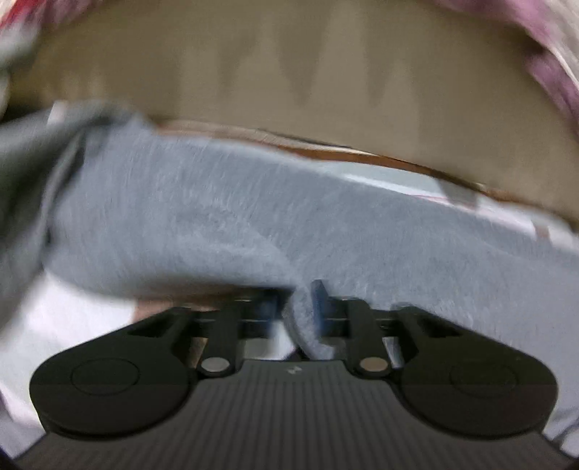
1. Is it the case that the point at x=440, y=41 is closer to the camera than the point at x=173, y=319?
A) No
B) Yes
A)
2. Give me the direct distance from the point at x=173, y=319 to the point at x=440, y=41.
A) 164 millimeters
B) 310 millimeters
B)
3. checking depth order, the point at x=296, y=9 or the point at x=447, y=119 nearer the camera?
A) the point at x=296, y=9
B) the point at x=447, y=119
A)
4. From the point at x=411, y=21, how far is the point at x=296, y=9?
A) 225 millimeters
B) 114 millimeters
B)
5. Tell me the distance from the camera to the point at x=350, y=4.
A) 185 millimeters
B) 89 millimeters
A)
